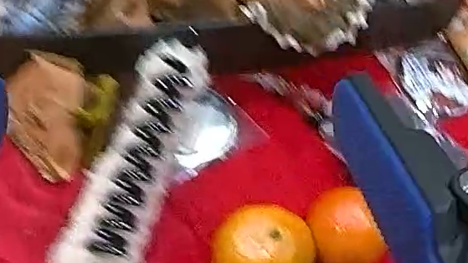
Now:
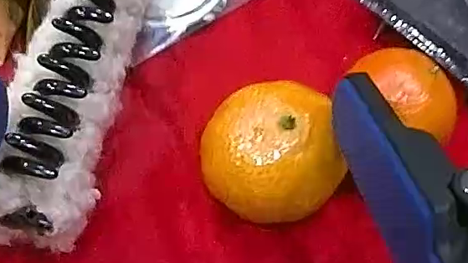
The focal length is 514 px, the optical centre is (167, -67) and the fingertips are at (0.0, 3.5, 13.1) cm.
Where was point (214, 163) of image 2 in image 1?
[221, 256]
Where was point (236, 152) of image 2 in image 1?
[237, 250]
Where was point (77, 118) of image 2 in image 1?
[135, 219]
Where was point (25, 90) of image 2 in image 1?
[100, 197]
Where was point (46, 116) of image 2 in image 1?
[115, 216]
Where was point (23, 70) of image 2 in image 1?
[95, 184]
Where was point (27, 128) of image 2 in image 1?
[102, 223]
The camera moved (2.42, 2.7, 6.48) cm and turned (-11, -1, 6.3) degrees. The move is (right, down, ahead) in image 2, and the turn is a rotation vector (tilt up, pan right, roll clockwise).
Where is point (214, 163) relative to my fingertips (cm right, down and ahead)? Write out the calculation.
Match in image 1: (221, 256)
Lens distortion: too large to triangulate
Depth by eye ≈ 11.9 cm
Right of the camera ≈ 1.2 cm
Down from the camera ≈ 5.7 cm
Offset = (right, down, depth) - fingertips = (1.2, 5.7, 11.9) - (0.0, 3.5, 13.1) = (1.2, 2.2, -1.2) cm
Between the fingers? no
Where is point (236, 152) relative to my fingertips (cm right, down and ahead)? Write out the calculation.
Match in image 1: (237, 250)
Lens distortion: too large to triangulate
Depth by eye ≈ 11.7 cm
Right of the camera ≈ 1.7 cm
Down from the camera ≈ 5.4 cm
Offset = (right, down, depth) - fingertips = (1.7, 5.4, 11.7) - (0.0, 3.5, 13.1) = (1.7, 1.9, -1.4) cm
Between the fingers? maybe
